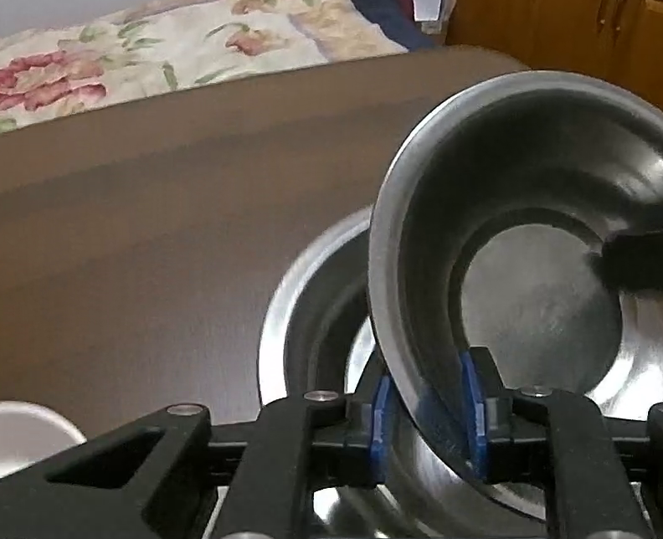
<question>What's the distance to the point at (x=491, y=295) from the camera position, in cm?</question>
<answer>about 18.4 centimeters</answer>
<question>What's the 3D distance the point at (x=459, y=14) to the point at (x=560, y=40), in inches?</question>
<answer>about 19.5 inches</answer>
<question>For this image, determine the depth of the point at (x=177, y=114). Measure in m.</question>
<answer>about 0.403 meters</answer>
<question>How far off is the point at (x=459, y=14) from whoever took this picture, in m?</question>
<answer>about 1.927 meters</answer>
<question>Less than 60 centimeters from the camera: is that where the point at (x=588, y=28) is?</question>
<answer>no</answer>
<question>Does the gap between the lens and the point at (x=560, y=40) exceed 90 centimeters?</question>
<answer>yes</answer>
